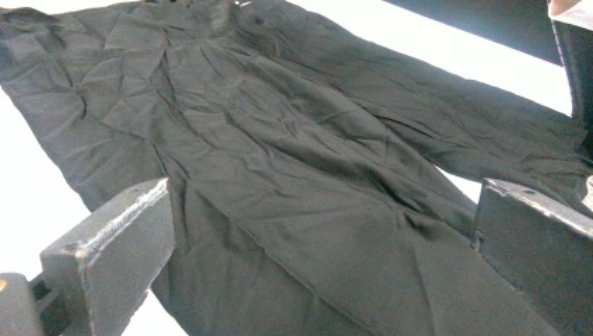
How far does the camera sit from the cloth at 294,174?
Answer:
20.3 centimetres
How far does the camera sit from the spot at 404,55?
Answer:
37.8 centimetres
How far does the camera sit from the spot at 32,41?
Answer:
24.4 centimetres
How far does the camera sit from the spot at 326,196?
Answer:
19.2 centimetres
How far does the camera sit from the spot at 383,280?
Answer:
15.8 centimetres
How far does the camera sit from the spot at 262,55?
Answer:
31.4 centimetres
